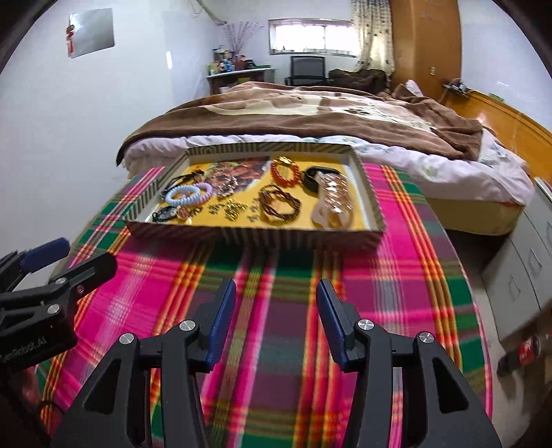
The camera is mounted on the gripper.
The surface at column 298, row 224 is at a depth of 25.6 cm.
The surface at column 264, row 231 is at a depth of 21.0 cm.
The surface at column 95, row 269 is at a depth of 9.1 cm.
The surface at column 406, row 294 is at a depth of 17.8 cm.
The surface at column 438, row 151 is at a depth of 58.0 cm.
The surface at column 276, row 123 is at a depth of 71.1 cm.
